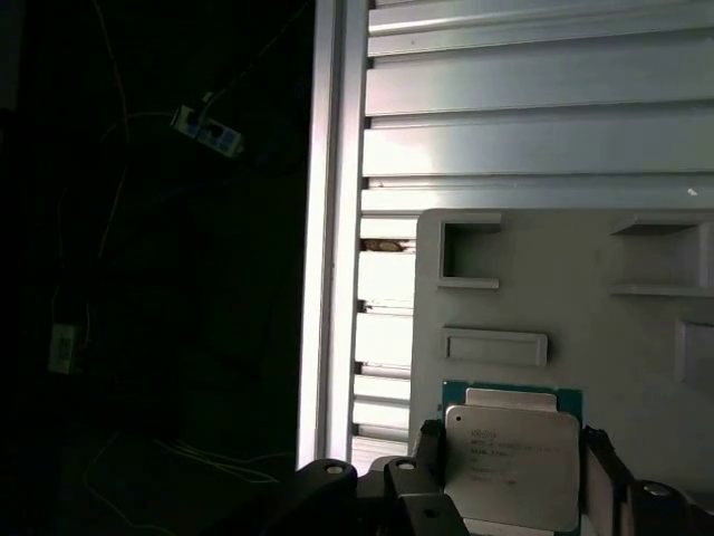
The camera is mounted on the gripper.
the grey tray at pixel x=537, y=280-the cpu at pixel x=511, y=446 closer to camera ... the cpu
pixel x=527, y=101 depth value ... 25.6 centimetres
foreground pick, pixel x=511, y=374 vs pixel x=268, y=276 ... pixel x=511, y=374
viewer distance to pixel x=263, y=432 ... 108.5 centimetres
pixel x=297, y=231 depth (from camera) ... 106.5 centimetres
line length the cpu at pixel x=511, y=446 to pixel x=511, y=374 ... 11.5 centimetres
pixel x=331, y=277 camera depth ... 28.8 centimetres
direct distance pixel x=268, y=276–pixel x=456, y=261 ... 87.1 centimetres
